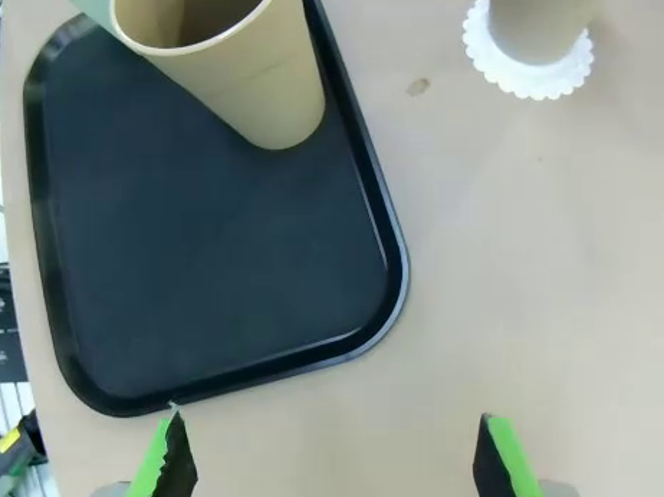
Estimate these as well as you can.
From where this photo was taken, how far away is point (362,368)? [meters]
0.33 m
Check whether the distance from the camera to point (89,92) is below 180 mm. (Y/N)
N
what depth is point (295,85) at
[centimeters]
28 cm
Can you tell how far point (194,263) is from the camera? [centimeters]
35 cm
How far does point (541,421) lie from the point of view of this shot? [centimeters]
30 cm
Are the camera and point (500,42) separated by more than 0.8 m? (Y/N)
N
